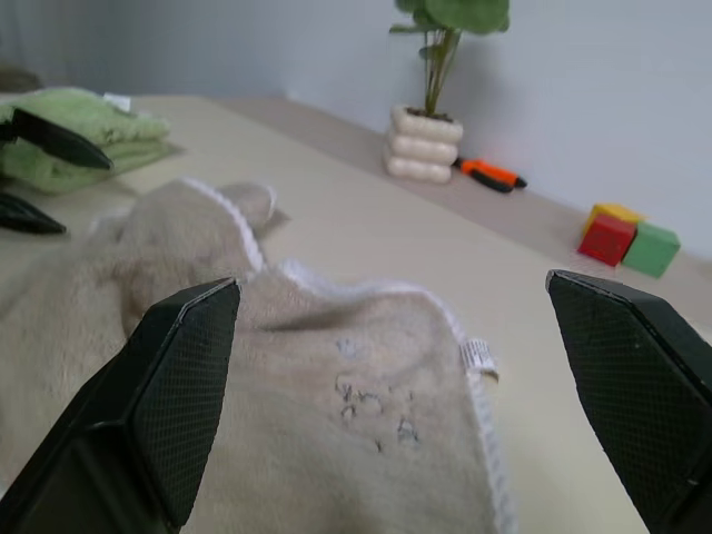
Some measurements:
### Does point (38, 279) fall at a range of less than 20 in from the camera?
yes

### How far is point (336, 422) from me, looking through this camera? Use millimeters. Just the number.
209

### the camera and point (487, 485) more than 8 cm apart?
yes

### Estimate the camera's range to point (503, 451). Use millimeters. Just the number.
214

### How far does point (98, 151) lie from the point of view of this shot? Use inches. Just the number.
12.5

